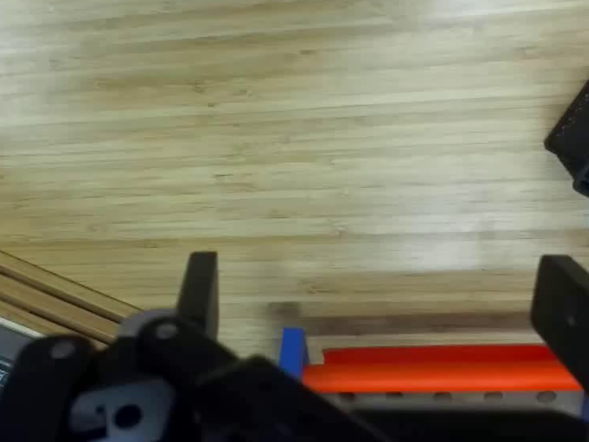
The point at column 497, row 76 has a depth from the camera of 37.7 centimetres.
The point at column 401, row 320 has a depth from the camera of 47.6 centimetres.
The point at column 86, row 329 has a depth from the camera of 45.7 centimetres.
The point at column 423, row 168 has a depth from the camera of 41.1 centimetres.
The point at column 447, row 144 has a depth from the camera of 40.1 centimetres.
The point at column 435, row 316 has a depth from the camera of 47.1 centimetres.
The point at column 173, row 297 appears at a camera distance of 48.6 centimetres.
